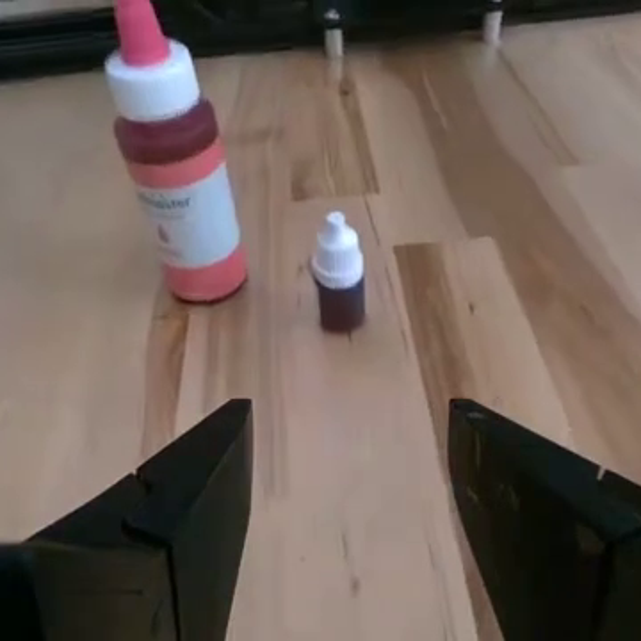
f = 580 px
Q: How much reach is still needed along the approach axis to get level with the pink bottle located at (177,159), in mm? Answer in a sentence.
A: The approach depth from the fingertips to the pink bottle located at (177,159) is about 99 mm.
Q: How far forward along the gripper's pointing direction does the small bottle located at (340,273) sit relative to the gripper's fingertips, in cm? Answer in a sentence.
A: Measured along the approach axis, the fingertips are short of the small bottle located at (340,273) by 9.4 cm.
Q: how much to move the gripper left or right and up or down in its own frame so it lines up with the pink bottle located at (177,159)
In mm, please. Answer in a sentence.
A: To center the pink bottle located at (177,159) on the tool axis, the gripper moves 51 mm left and 40 mm up.
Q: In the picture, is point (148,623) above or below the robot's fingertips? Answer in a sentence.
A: Point (148,623) appears below the robot's fingertips in the picture.
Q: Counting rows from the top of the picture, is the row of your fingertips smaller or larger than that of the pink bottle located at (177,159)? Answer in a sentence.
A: The row number is larger for the fingertips.
